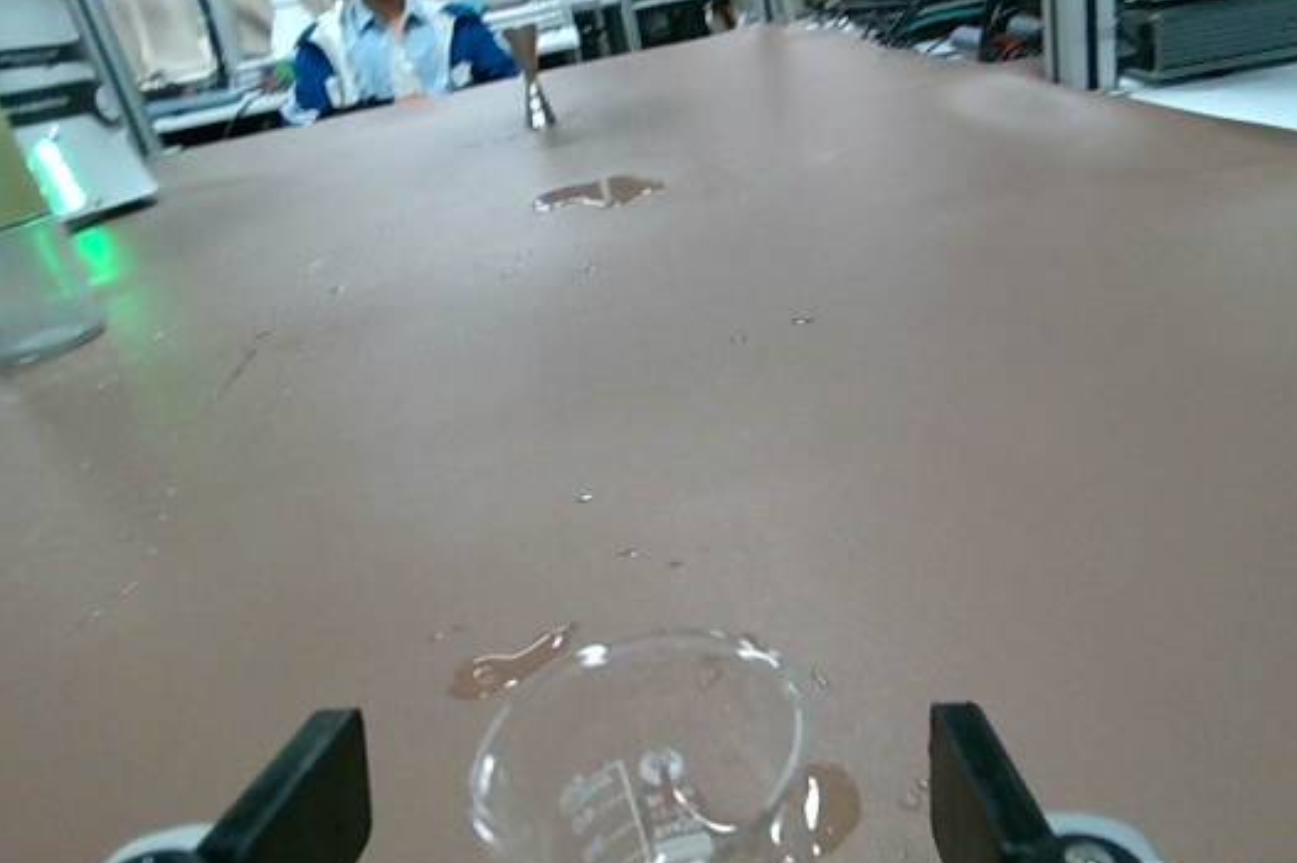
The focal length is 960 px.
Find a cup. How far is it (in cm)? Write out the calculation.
Location: (637, 770)
Opposite edges: (471, 811), (795, 790)
Size in the image = sqrt((795 - 471)**2 + (811 - 790)**2) = 325 px
Real size ~ 7.1 cm
Depth = focal length * real size / size in the image = 960 * 7.1 / 325 = 21.0 cm
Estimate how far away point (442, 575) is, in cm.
30.0
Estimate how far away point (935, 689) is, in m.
0.220
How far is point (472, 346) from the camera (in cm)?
48.5
